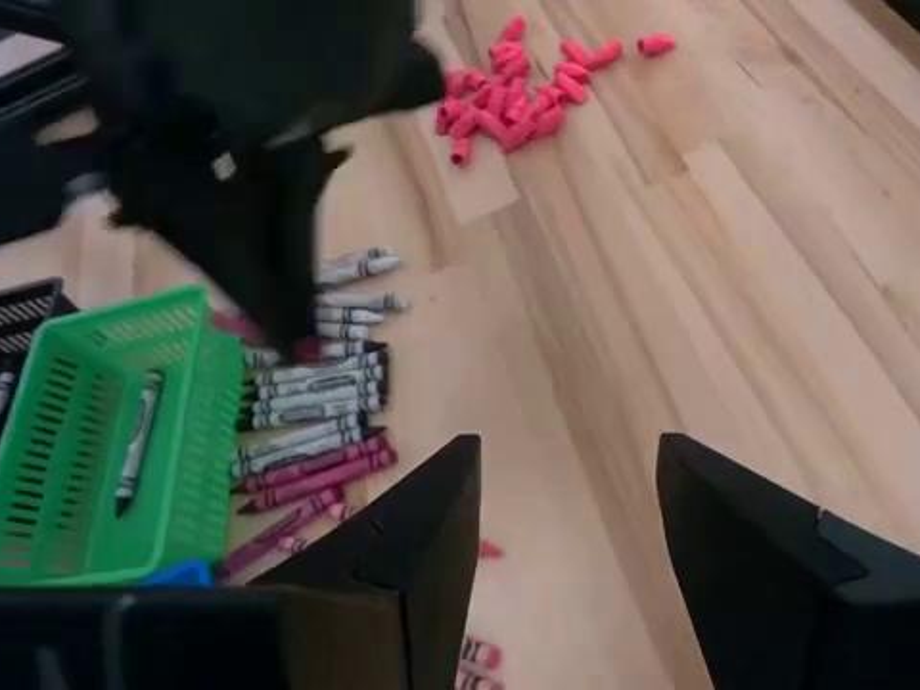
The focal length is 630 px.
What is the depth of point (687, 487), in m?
0.092
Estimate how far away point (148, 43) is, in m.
0.173
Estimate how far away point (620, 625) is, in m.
0.263
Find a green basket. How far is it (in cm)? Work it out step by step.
Pixel: (50, 537)
Edges: (6, 428), (232, 450)
Apparent size = √((232 − 6)² + (450 − 428)²) = 227 px
Physical size ≈ 11.7 cm
Depth = focal length × physical size ÷ apparent size = 630 × 11.7 ÷ 227 = 32.5 cm
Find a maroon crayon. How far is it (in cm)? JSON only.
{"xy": [344, 472], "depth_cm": 32.3}
